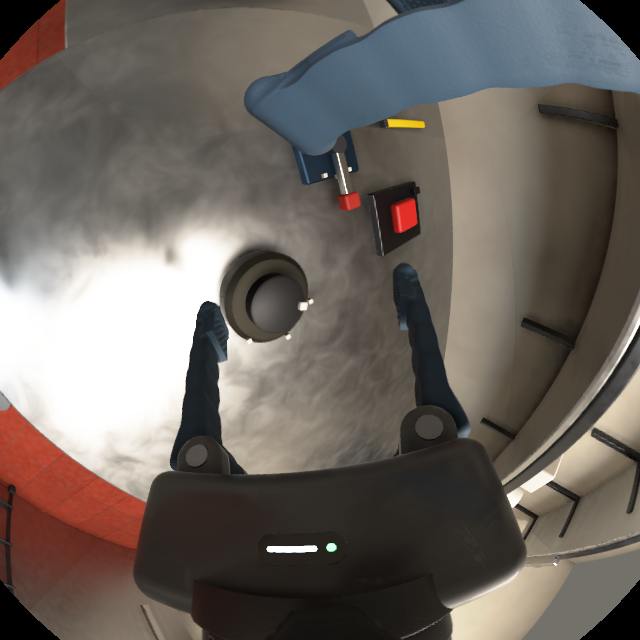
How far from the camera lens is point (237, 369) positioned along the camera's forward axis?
320mm

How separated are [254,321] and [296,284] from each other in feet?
0.199

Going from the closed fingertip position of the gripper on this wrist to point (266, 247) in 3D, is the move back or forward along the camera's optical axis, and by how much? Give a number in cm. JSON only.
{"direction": "forward", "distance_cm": 11.0}

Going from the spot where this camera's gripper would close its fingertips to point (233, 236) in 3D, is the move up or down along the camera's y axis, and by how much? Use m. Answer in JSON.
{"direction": "up", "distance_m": 0.079}

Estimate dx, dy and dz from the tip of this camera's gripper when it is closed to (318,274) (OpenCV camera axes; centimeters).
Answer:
(0.8, -5.0, 17.5)

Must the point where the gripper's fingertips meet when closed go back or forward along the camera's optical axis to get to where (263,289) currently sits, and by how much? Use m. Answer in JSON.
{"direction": "forward", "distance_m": 0.070}

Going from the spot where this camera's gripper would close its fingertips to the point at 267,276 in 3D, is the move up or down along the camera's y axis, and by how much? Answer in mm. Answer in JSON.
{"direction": "up", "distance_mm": 31}

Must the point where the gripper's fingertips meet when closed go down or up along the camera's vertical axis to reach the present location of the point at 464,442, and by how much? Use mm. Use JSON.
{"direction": "down", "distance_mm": 46}

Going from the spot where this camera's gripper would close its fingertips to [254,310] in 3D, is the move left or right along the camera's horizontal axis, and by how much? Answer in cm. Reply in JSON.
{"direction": "left", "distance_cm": 5.7}

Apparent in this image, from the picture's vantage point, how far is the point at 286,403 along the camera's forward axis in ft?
1.324

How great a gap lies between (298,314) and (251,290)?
0.063 meters

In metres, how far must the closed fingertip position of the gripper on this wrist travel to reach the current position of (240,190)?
0.163

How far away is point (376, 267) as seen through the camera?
0.424m

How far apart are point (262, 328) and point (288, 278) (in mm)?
60

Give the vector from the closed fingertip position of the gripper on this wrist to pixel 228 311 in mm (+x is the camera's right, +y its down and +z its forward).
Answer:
(-88, 6, 77)

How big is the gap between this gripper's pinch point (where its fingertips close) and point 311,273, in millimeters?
174

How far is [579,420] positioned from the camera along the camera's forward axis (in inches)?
11.61

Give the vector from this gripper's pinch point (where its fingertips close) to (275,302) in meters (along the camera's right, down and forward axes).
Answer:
(-0.037, -0.004, 0.084)

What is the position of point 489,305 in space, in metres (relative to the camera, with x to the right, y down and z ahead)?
(0.615, -0.053, 0.756)

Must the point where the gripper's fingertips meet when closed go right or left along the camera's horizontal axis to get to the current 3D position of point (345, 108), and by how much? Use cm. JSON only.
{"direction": "right", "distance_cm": 1.6}
